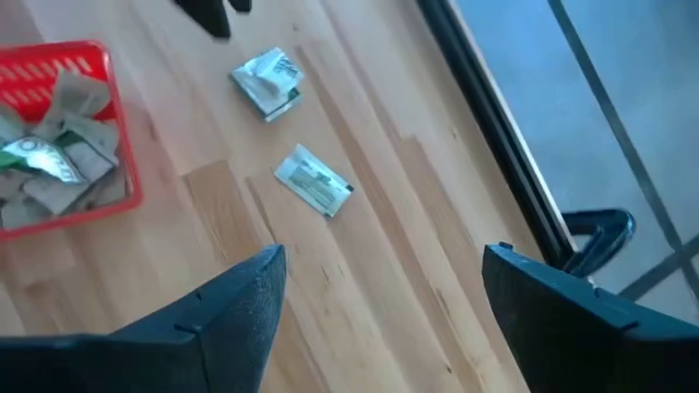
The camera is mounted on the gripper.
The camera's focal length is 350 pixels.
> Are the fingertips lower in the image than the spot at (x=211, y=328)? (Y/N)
N.
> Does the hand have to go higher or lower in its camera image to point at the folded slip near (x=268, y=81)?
I'd say up.
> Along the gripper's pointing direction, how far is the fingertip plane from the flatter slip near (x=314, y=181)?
Roughly 19.7 cm.
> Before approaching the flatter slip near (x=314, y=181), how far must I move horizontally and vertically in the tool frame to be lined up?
Move 4.6 cm left and 3.9 cm down.
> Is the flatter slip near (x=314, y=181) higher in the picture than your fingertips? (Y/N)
Y.
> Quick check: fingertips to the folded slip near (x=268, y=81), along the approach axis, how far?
About 22.3 cm, forward only.
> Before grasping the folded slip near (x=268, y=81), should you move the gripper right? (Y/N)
N
